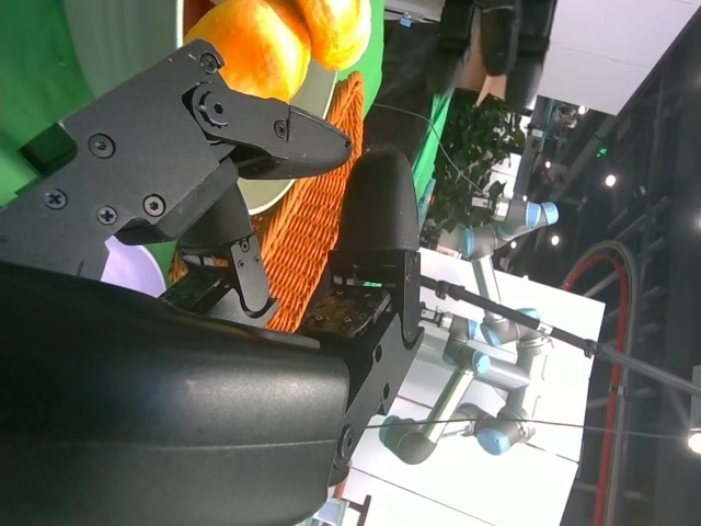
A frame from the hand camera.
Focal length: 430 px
Input: I'd like the distance from the camera to the spot at pixel x=558, y=388. Report lengths in m. Just the number.
Output: 1.81
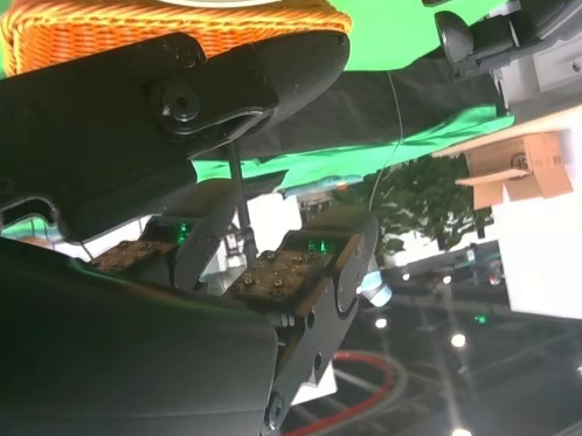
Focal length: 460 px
Input: I'd like the distance from the camera to the spot at pixel x=480, y=401. Report lengths in m. Just the number.
Output: 3.75
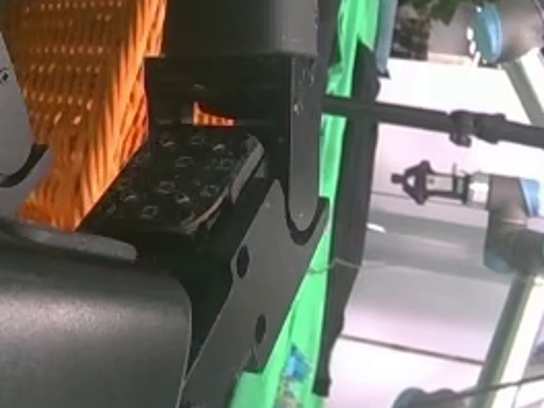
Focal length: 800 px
Input: I'd like the distance from the camera to the spot at pixel x=538, y=95. Report lengths in m. Just the number.
Output: 1.63
